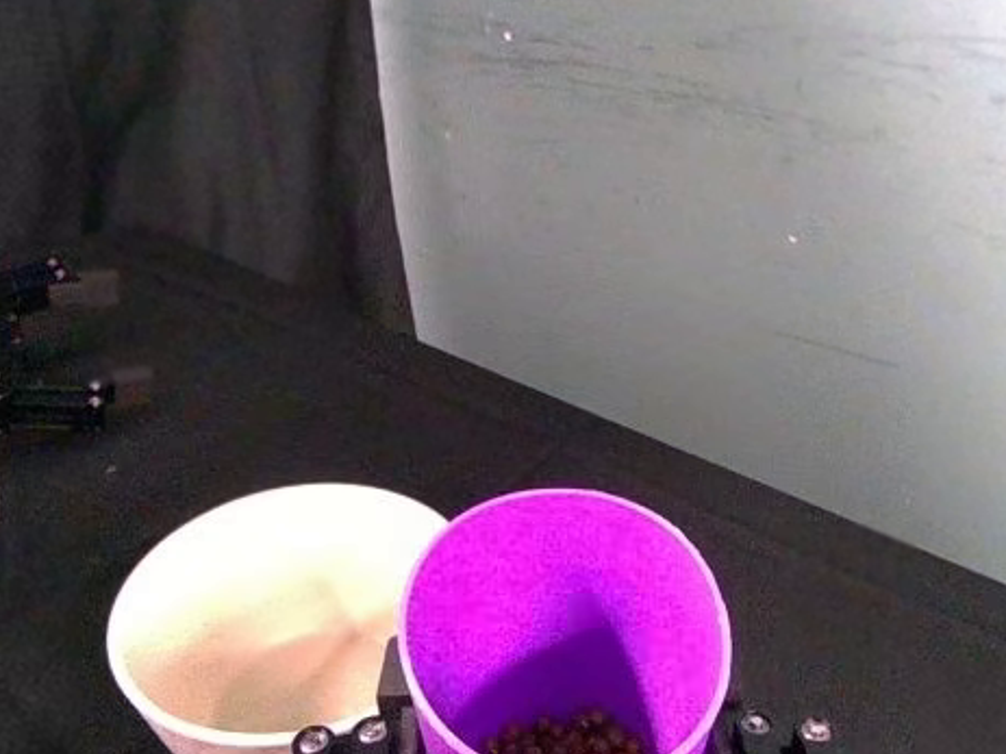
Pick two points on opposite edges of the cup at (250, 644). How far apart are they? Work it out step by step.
Physical size ≈ 12.9 cm
Endpoints: (167, 745), (378, 491)
Size in the image = √((378 - 167)² + (745 - 491)²) = 330 px
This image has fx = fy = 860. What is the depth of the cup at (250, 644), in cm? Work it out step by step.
Distance = focal length × physical size / size in the image = 860 × 12.9 / 330 = 33.6 cm
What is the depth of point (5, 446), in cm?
52.8
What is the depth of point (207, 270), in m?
0.79
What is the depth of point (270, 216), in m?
0.98
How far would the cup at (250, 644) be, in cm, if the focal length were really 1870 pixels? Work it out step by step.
Distance = focal length × physical size / size in the image = 1870 × 12.9 / 330 = 73.1 cm
